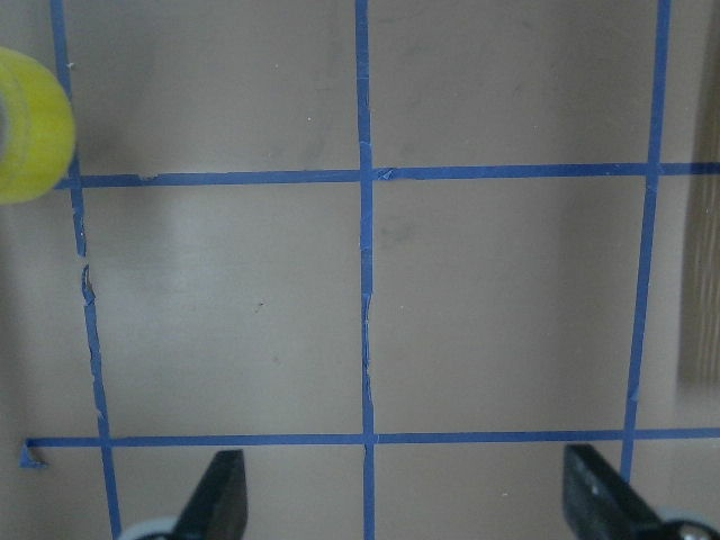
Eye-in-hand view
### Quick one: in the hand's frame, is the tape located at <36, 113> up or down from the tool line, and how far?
Up 142 mm.

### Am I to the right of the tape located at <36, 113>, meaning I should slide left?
Yes

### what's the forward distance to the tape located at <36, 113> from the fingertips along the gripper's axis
Roughly 207 mm.

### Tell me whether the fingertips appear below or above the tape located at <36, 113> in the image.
Below.

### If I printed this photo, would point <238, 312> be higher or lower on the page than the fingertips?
Higher.

